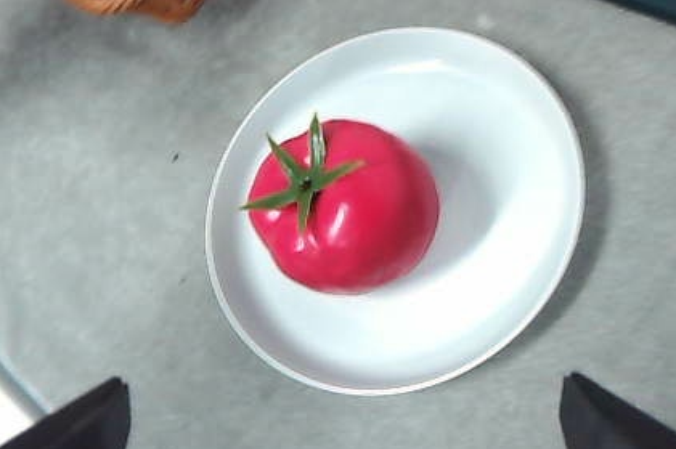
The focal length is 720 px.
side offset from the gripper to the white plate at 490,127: Right: 70mm.
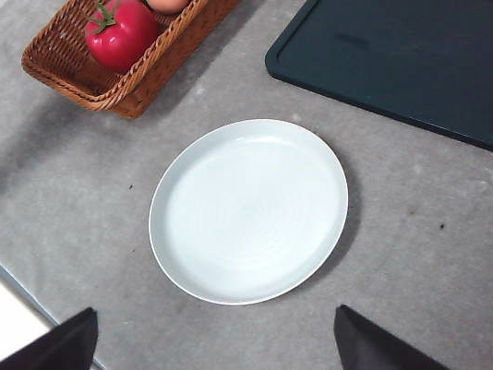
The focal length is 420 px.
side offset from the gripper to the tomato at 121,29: Left: 108mm.
